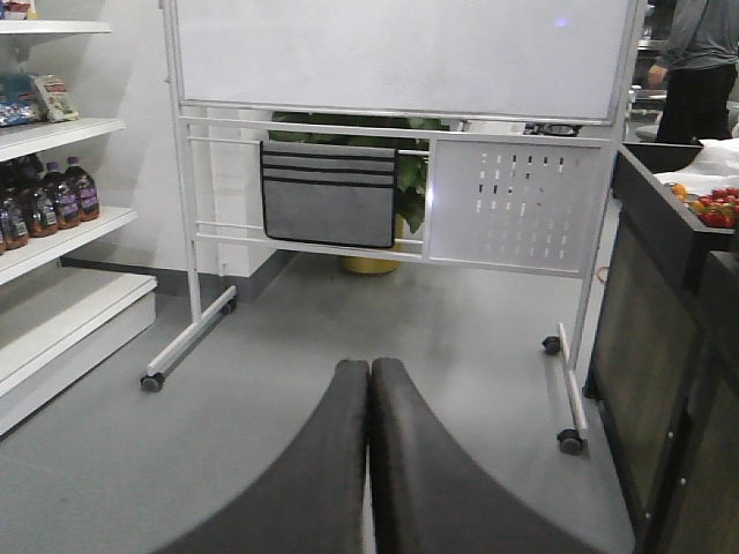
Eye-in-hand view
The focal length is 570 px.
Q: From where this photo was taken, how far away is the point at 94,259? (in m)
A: 2.36 meters
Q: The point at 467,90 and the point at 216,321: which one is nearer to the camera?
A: the point at 467,90
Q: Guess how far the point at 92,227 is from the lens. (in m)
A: 1.80 meters
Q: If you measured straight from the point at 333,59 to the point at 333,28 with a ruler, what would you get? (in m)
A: 0.08 meters
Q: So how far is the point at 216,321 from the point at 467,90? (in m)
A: 1.24 meters
